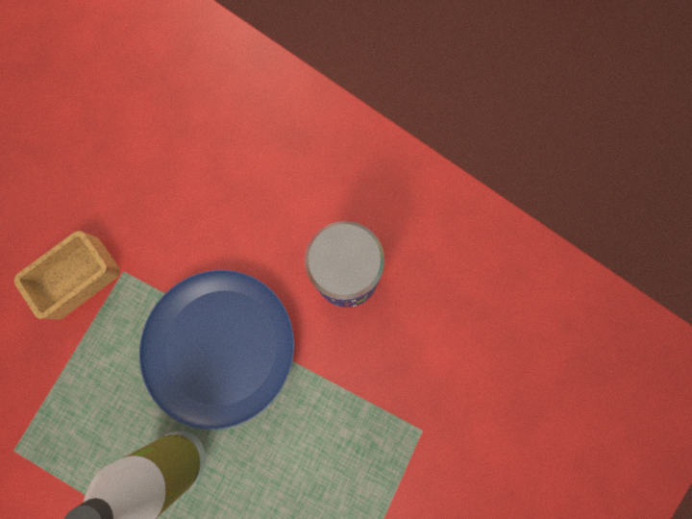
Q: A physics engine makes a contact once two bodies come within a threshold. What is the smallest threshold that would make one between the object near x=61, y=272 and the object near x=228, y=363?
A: ~7.0 centimetres
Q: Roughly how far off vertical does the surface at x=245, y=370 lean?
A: ~90°
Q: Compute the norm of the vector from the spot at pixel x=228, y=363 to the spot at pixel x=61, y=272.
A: ~23.3 centimetres
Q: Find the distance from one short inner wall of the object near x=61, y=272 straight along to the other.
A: ~8.2 centimetres
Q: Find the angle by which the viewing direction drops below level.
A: ~79°
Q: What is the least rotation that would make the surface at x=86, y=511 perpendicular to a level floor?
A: ~88°
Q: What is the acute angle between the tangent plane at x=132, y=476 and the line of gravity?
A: ~30°
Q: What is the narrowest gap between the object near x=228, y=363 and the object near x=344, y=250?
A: ~4.3 centimetres
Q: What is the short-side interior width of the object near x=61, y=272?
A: ~5.2 centimetres
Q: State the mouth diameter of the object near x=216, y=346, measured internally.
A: ~17.0 centimetres
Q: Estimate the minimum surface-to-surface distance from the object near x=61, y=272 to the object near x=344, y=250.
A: ~23.9 centimetres
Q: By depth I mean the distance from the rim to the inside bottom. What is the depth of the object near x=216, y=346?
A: ~1.5 centimetres
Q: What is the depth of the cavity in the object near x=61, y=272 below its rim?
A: ~2.1 centimetres
